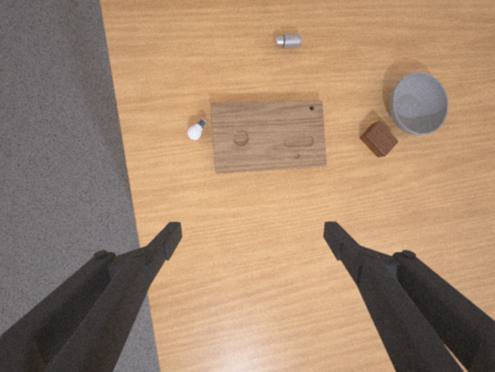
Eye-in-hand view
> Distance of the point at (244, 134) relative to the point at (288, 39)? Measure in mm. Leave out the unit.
171
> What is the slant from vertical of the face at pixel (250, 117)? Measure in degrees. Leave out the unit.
90
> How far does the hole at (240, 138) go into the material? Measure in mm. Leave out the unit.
6
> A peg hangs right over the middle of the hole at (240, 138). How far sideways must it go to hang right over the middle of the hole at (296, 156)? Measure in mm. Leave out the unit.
97
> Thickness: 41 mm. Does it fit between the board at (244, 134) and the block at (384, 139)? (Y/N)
Y
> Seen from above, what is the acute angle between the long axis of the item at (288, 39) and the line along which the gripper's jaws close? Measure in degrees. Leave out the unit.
5
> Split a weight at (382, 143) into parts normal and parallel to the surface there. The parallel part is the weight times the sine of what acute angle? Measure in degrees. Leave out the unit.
1
